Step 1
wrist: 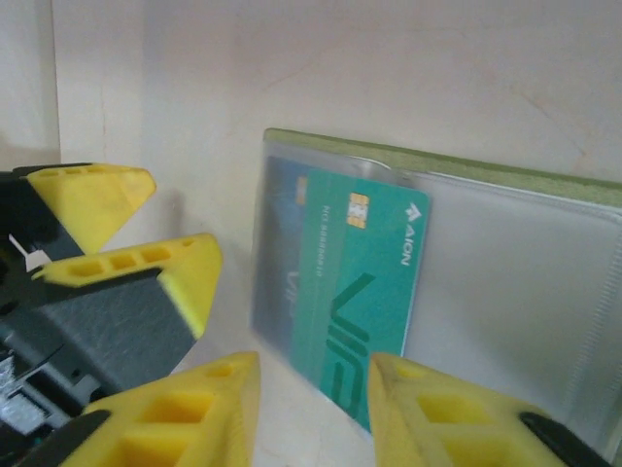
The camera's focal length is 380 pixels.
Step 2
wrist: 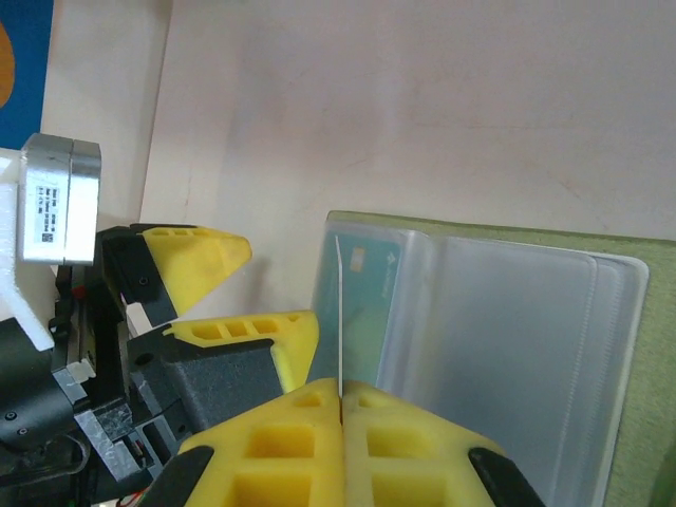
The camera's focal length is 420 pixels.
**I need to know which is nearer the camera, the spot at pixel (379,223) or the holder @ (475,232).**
holder @ (475,232)

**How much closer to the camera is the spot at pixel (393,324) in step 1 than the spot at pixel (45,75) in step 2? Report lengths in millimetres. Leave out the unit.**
397

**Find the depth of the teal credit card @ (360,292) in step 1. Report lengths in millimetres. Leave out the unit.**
141

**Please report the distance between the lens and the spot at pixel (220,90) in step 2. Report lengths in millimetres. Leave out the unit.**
378

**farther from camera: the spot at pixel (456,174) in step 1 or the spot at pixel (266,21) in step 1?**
spot at pixel (266,21) in step 1

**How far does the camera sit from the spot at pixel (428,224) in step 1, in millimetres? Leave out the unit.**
119

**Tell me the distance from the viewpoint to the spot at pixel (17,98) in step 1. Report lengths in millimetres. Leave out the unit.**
505

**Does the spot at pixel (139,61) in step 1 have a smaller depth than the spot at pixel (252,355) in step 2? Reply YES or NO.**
NO

